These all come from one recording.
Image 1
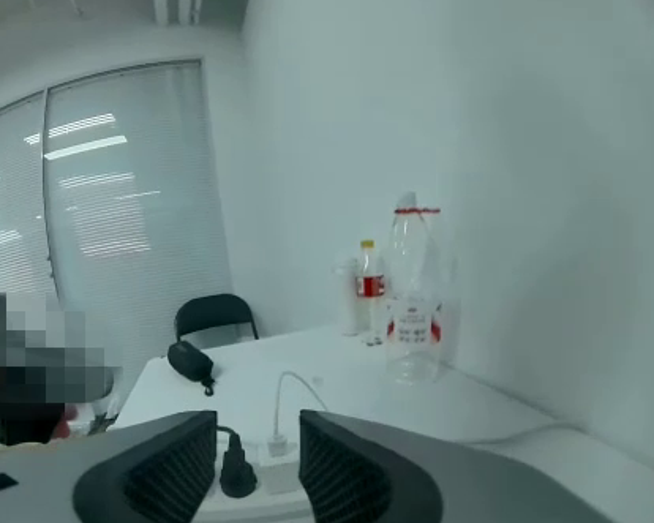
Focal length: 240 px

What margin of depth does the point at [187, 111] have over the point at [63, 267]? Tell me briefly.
Around 36.2 centimeters deeper.
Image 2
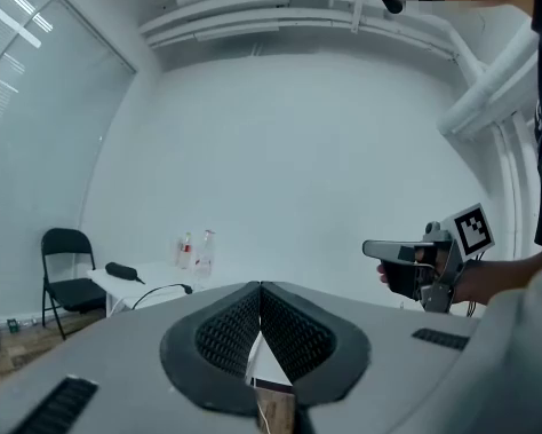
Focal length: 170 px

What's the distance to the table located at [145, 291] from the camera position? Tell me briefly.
61.9 centimeters.
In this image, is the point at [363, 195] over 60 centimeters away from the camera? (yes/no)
yes
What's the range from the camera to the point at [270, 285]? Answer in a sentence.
I'd say 10.7 centimeters.
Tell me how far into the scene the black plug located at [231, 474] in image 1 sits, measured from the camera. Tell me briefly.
Looks like 15.5 centimeters.
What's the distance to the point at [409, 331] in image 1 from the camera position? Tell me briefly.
37.0 centimeters, roughly.
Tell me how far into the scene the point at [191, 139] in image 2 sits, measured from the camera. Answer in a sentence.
I'd say 120.0 centimeters.
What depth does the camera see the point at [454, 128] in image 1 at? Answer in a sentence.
The point at [454, 128] in image 1 sits about 36.4 centimeters away.
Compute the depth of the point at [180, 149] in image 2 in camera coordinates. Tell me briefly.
Looks like 120.4 centimeters.
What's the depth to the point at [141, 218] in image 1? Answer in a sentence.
It's about 110.4 centimeters away.
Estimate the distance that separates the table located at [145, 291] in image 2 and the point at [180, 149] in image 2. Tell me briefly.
Straight line: 106.6 centimeters.
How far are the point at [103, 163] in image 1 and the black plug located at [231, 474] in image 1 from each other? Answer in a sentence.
I get 168.4 centimeters.
